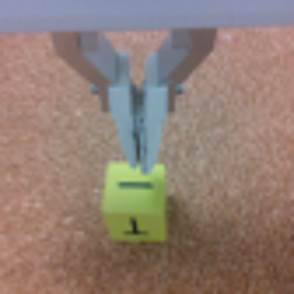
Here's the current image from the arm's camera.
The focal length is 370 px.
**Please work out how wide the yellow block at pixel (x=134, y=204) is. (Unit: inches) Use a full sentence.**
A gripper closing on the yellow block at pixel (x=134, y=204) needs an opening of about 1.4 in.

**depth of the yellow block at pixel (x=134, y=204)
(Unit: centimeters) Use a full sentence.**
The camera is separated from the yellow block at pixel (x=134, y=204) by 20.4 cm.

